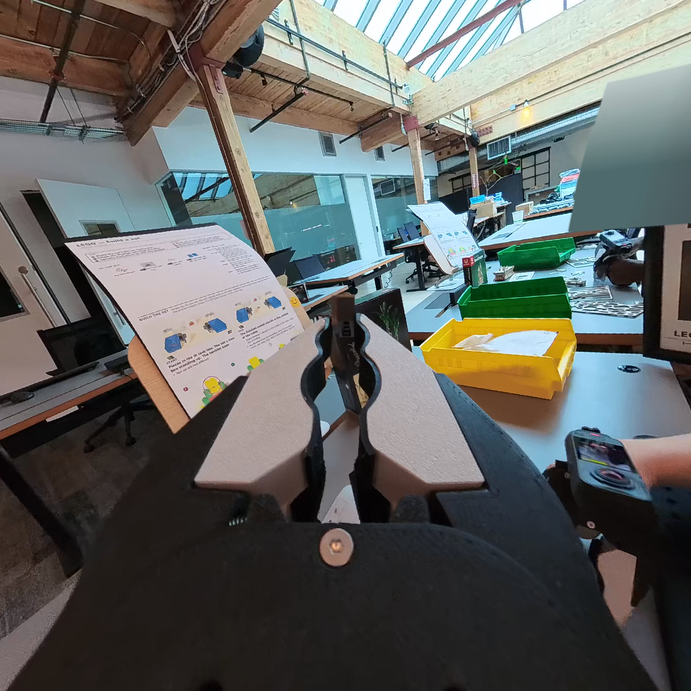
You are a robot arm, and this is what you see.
How far away from the viewer does the point at (x=646, y=51) sit (meters)?
Answer:
4.36 meters.
The point at (x=99, y=125) or the point at (x=8, y=457), farther from camera?
Answer:
The point at (x=99, y=125).
Can you tell if the point at (x=328, y=659) is closer to the camera than the point at (x=33, y=213)?
Answer:
Yes.
Is the point at (x=102, y=640) nearer to the point the photo was taken from than the point at (x=111, y=21)?
Answer:
Yes.
Report the point-to-point distance between the point at (x=99, y=125) and the point at (x=102, y=640). (in meters)
Answer:
5.41 meters.
Estimate the distance that separates the point at (x=328, y=659) and the point at (x=33, y=213). (in meters)
Answer:
4.87 meters.
